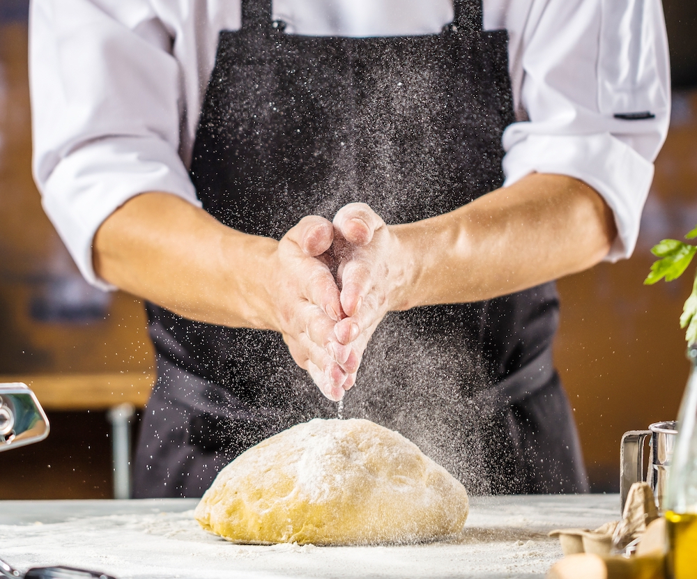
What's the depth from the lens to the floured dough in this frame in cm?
92
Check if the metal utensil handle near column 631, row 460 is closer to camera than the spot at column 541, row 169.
Yes.
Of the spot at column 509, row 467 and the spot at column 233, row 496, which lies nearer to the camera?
spot at column 233, row 496
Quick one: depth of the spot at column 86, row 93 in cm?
113
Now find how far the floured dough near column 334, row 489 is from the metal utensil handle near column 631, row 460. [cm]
24
